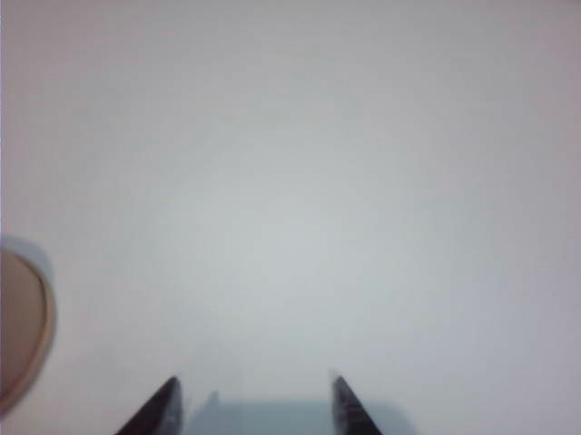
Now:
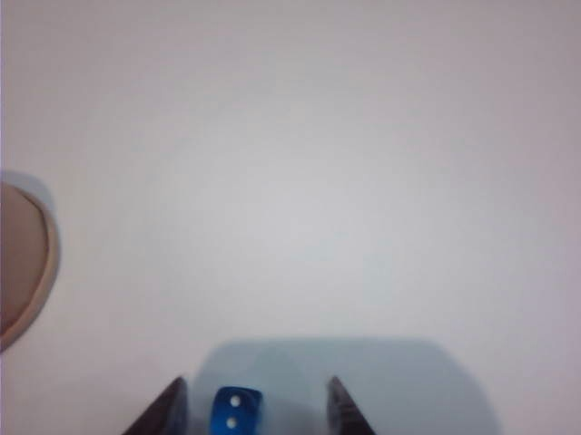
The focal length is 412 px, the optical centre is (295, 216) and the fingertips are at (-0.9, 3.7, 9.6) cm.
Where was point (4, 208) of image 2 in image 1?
[4, 275]
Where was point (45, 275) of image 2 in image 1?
[42, 346]
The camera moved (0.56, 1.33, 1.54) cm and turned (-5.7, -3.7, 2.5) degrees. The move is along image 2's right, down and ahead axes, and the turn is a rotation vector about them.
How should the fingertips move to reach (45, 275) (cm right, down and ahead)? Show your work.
In image 1: (42, 346)
Lens distortion: small
Without the rotation = (42, 346) rotated by (5.7, 3.7, -2.5) degrees = (88, 308)
Shift in x = 88 − 45 = 43 px
Pixels from centre = 88 − 295 = -207 px
Depth = (focal length × move right − pixels from centre × move ahead) ÷ shift = (412 × 0.56 − (-207) × 1.54) ÷ 43 = (230.72 − (-318.78)) ÷ 43 = 549.5 ÷ 43 = 12.8 cm
Right of the camera = (x − centre x) × depth ÷ focal length = (45 − 295) × 12.8 ÷ 412 = -7.8 cm
Down from the camera = (y − centre y) × depth ÷ focal length = (275 − 216) × 12.8 ÷ 412 = 1.8 cm
From the fingertips = (right, down, depth) − fingertips = (-7.8, 1.8, 12.8) − (-0.9, 3.7, 9.6) = (-6.9, -1.9, 3.2) cm
Between the fingers? no
